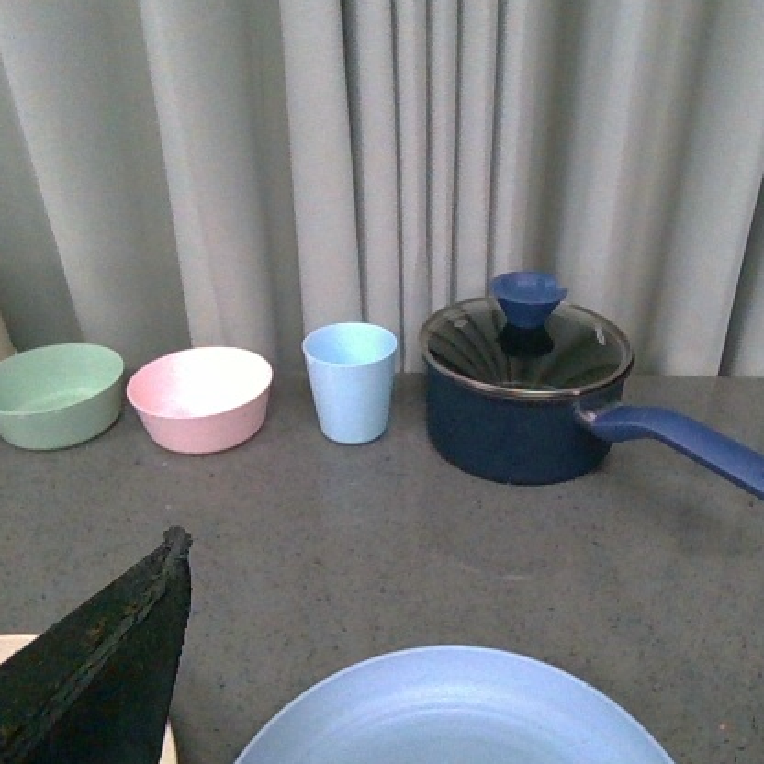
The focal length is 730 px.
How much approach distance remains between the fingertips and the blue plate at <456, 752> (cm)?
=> 15.3 centimeters
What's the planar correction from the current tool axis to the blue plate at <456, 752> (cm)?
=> right 0.6 centimeters; down 26.8 centimeters
